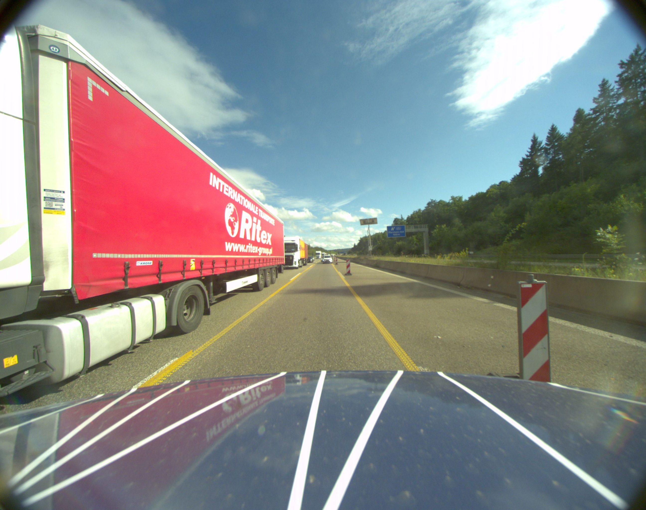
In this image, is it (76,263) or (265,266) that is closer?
(76,263)

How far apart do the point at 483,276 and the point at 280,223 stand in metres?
11.1

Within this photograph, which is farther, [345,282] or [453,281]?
[345,282]

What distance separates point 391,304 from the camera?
288 inches

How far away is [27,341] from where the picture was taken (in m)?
2.38

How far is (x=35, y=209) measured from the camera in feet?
7.62

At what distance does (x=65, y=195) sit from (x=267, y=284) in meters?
8.98

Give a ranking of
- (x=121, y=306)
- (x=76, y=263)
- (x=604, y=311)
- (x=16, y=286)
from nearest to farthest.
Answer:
(x=16, y=286) < (x=76, y=263) < (x=121, y=306) < (x=604, y=311)

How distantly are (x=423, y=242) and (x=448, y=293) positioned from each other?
65810 mm

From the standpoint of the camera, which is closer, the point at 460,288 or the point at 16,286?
the point at 16,286

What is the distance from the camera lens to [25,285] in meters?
2.14

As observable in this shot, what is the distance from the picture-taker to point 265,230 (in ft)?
35.4

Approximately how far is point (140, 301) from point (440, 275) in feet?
41.1

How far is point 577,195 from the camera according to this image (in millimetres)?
27507

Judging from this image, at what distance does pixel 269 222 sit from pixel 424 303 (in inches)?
322

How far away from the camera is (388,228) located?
59.3 meters

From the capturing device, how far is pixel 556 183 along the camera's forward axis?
64.8 metres

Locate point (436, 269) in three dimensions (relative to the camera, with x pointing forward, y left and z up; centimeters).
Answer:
(1277, -630, -67)

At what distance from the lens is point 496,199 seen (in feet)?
260

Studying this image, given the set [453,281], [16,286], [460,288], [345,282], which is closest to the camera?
[16,286]

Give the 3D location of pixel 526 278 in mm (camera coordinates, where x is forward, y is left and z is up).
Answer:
(6998, -6256, -637)

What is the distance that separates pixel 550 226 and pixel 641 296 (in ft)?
119

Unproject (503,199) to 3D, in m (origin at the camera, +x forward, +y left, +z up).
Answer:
(75.24, -59.30, 19.40)
